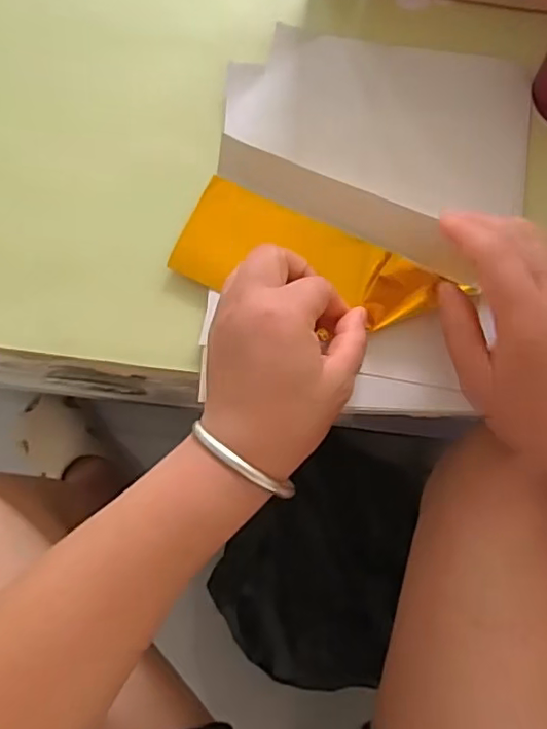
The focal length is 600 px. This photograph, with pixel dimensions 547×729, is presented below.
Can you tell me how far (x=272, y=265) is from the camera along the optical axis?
0.328 meters

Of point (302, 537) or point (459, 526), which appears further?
point (302, 537)

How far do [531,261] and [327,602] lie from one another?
50.6cm

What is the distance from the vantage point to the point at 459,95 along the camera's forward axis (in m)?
0.402

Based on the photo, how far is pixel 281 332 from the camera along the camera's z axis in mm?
298

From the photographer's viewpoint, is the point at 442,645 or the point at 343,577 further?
the point at 343,577

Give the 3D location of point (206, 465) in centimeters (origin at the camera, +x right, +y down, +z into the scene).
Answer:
(-3.1, 4.8, 29.8)

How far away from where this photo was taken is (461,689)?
0.363 m

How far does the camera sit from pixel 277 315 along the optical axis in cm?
30.0

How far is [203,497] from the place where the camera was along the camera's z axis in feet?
0.974

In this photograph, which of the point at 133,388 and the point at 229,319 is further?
the point at 133,388

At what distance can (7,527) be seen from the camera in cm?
41.5

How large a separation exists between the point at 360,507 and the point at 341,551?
53 millimetres

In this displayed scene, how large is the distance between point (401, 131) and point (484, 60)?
0.087m

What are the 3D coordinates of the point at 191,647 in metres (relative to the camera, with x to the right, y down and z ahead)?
(-0.147, 0.520, 1.182)

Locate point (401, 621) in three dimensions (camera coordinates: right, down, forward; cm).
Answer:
(9.2, 18.0, 43.5)

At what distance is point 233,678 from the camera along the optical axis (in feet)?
3.878

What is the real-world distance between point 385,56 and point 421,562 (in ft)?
1.193

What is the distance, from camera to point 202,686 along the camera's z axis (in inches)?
46.16

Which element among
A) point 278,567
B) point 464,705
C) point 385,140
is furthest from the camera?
point 278,567

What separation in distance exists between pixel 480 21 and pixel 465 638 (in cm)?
42.0

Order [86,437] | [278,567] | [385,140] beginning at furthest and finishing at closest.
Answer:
[86,437]
[278,567]
[385,140]

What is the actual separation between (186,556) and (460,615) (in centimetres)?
17.8
